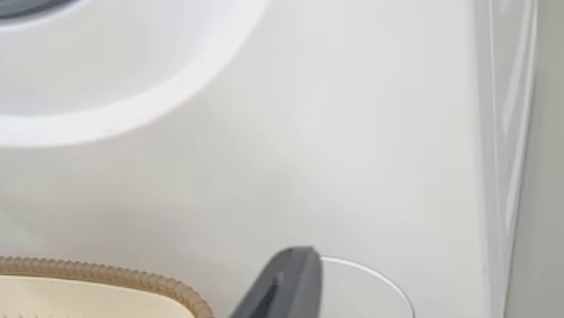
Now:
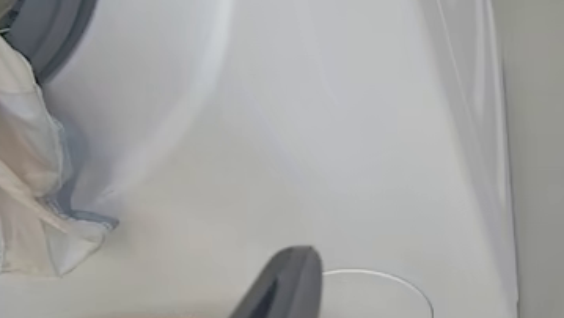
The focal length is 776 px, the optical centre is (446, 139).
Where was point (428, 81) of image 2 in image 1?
[461, 87]
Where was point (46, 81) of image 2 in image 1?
[70, 2]
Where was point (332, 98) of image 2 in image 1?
[359, 84]
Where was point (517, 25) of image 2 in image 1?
[554, 46]
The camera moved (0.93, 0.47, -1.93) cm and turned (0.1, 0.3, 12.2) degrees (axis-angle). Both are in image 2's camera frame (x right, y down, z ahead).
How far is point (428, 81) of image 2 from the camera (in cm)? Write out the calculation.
In image 1: (461, 87)
Lens distortion: small
Without the rotation = (461, 87) rotated by (-0.1, -0.3, -12.2) degrees = (446, 87)
Disparity in x = 446 - 428 = 18 px
Pixels from centre = 446 - 446 = 0 px
Depth = (focal length * move right - pixels from centre * move ahead) / disparity = (776 * 0.93 - 0 * (-1.93)) / 18 = (721.68 - 0) / 18 = 721.68 / 18 = 40.1 cm
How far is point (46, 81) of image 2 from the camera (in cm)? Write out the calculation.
In image 1: (70, 2)
Lens distortion: small
Without the rotation = (70, 2) rotated by (-0.1, -0.3, -12.2) degrees = (45, 86)
Disparity in y = 86 - 81 = 5 px, too small to triangulate
Estimated depth: about 43.2 cm
